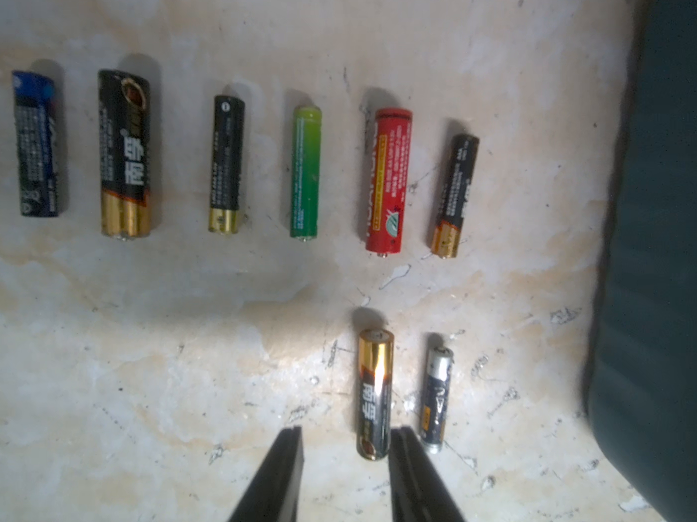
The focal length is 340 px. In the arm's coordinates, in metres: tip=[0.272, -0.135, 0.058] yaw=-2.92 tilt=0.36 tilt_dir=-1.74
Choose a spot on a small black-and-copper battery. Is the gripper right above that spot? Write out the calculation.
Small black-and-copper battery: at (374, 338)
Going straight down, the gripper lands at: (339, 366)
Gap right in the picture ~ 0.013 m
Gap up in the picture ~ 0.014 m
Picture right, in the arm's axes = (cos(yaw), sin(yaw)) = (cos(-2.92), sin(-2.92)) = (-0.976, -0.220)
Picture up, in the arm's axes = (-sin(yaw), cos(yaw)) = (0.220, -0.976)
Move = gap right * picture right + gap up * picture up = 0.013 * (-0.976, -0.220) + 0.014 * (0.220, -0.976) = (-0.010, -0.017) m
Goal = tip + move = (0.272, -0.135) + (-0.010, -0.017) = (0.262, -0.152) m
Distance to move = sqrt((-0.010)**2 + (-0.017)**2) = 0.01972 m
Lined up (within 0.02 m)? 0.01972 < 0.02, so yes
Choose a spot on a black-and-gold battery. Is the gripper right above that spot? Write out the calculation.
Black-and-gold battery: at (464, 144)
Going straight down, the gripper lands at: (339, 366)
Gap right in the picture ~ 0.045 m
Gap up in the picture ~ 0.083 m
Picture right, in the arm's axes = (cos(yaw), sin(yaw)) = (cos(-2.92), sin(-2.92)) = (-0.976, -0.220)
Picture up, in the arm's axes = (-sin(yaw), cos(yaw)) = (0.220, -0.976)
Move = gap right * picture right + gap up * picture up = 0.045 * (-0.976, -0.220) + 0.083 * (0.220, -0.976) = (-0.026, -0.091) m
Goal = tip + move = (0.272, -0.135) + (-0.026, -0.091) = (0.246, -0.226) m
Distance to move = sqrt((-0.026)**2 + (-0.091)**2) = 0.095 m
Lined up (within 0.02 m)? 0.095 >= 0.02, so no
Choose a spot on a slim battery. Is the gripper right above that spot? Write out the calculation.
Slim battery: at (32, 85)
Going straight down, the gripper lands at: (339, 366)
Gap right in the picture ~ -0.095 m
Gap up in the picture ~ 0.098 m
Picture right, in the arm's axes = (cos(yaw), sin(yaw)) = (cos(-2.92), sin(-2.92)) = (-0.976, -0.220)
Picture up, in the arm's axes = (-sin(yaw), cos(yaw)) = (0.220, -0.976)
Move = gap right * picture right + gap up * picture up = -0.095 * (-0.976, -0.220) + 0.098 * (0.220, -0.976) = (0.114, -0.075) m
Goal = tip + move = (0.272, -0.135) + (0.114, -0.075) = (0.386, -0.210) m
Distance to move = sqrt(0.114**2 + (-0.075)**2) = 0.136 m
Lined up (within 0.02 m)? 0.136 >= 0.02, so no
